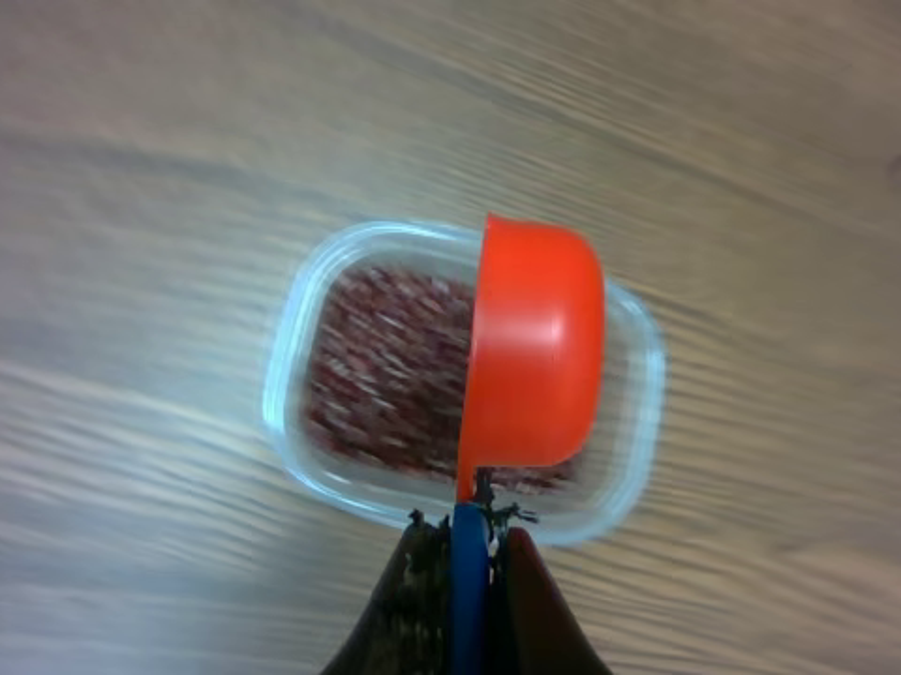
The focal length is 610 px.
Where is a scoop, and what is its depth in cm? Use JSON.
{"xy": [539, 284], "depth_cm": 13.2}
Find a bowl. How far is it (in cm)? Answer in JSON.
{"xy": [368, 490], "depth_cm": 23.4}
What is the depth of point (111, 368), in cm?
27.9
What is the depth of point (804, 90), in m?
0.388
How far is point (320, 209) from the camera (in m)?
0.308
